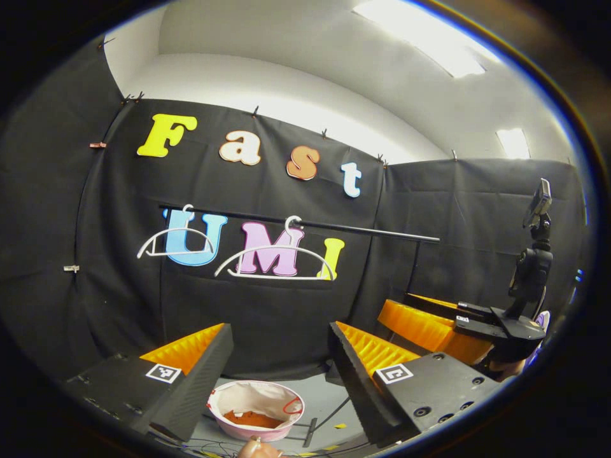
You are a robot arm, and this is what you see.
what is distance of the spot at (275, 120) to the camera
1) 2183 mm
2) 1136 mm
3) 4193 mm
4) 592 mm
Answer: 2
what is distance of the rail at (321, 225) to the camera
1) 388 mm
2) 817 mm
3) 563 mm
4) 1184 mm
Answer: 3
what is distance of the spot at (422, 159) to the camera
1) 6387 mm
2) 2096 mm
3) 3659 mm
Answer: 2
what is distance of the spot at (218, 207) to the camera
1) 416 mm
2) 1486 mm
3) 636 mm
4) 972 mm
Answer: 4
